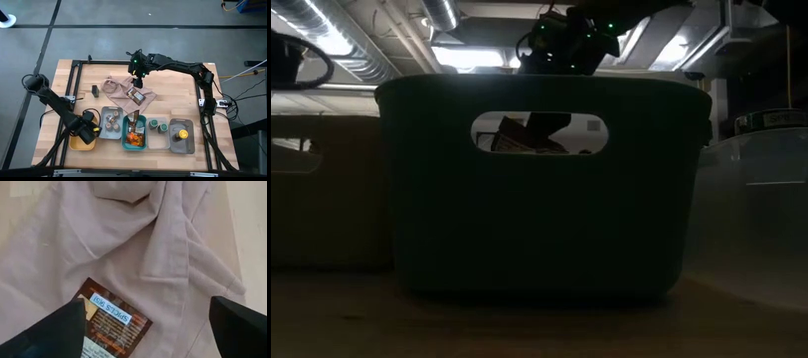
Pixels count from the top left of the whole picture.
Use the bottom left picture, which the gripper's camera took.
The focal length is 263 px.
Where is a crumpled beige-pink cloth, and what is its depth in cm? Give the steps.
Position in the image: (138, 243)
Endpoints: (28, 216), (205, 346)
Apparent size = √((205 - 28)² + (346 - 216)²) = 220 px
Physical size ≈ 22.5 cm
Distance from the camera = focal length · physical size / apparent size = 263 · 22.5 / 220 = 26.9 cm
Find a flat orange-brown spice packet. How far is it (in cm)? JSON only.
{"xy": [103, 339], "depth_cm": 24.0}
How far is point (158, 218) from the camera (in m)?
0.243
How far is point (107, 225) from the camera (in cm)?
26.1
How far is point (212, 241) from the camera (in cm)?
26.9
